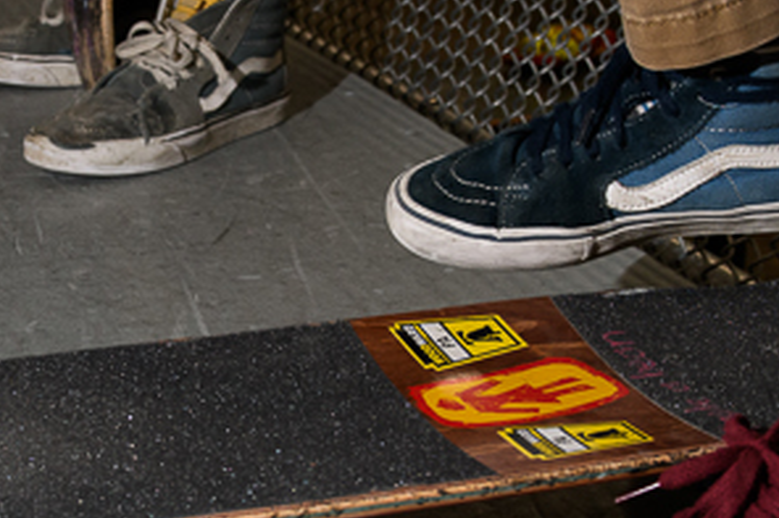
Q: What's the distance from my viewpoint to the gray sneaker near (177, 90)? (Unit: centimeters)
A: 127cm.
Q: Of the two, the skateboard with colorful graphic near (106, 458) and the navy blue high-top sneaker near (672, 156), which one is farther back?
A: It would be the navy blue high-top sneaker.
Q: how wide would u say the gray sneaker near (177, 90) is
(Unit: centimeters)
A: Best guess: 11cm.
